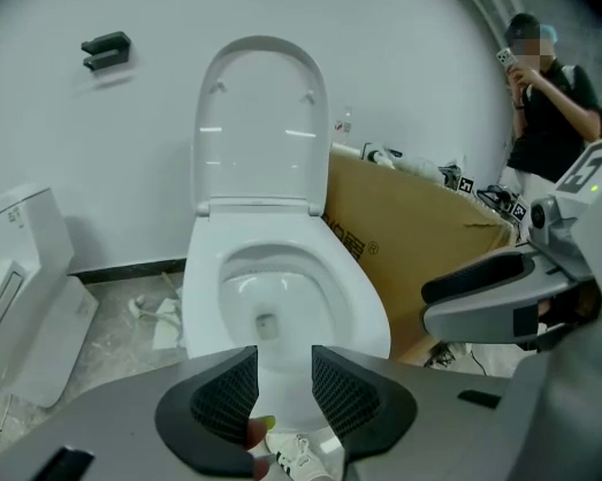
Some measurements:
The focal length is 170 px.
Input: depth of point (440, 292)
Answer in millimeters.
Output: Close to 134 millimeters.
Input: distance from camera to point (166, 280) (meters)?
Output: It's roughly 0.723 meters from the lens.
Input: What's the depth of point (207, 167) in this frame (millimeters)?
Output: Its depth is about 422 millimeters.
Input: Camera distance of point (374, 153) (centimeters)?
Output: The depth is 48.4 centimeters.
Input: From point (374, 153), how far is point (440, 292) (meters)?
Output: Close to 0.474 meters.
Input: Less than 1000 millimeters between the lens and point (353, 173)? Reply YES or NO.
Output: YES.
